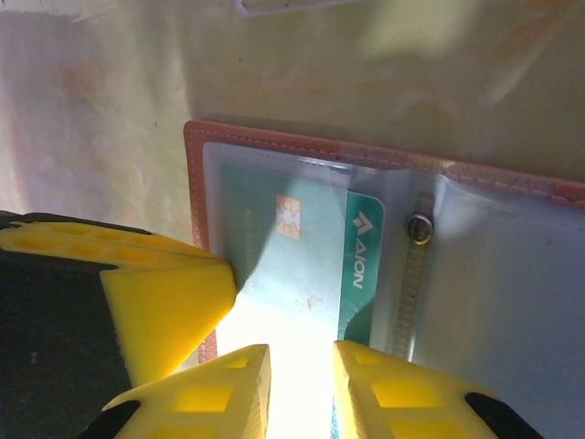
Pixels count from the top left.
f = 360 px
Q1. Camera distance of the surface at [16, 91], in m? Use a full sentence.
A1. The surface at [16, 91] sits 0.21 m from the camera.

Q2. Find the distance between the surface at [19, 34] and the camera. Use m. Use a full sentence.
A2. The surface at [19, 34] is at a depth of 0.18 m.

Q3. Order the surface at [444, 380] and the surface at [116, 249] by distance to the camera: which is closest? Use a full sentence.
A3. For the surface at [444, 380] versus the surface at [116, 249], closer to the camera is the surface at [444, 380].

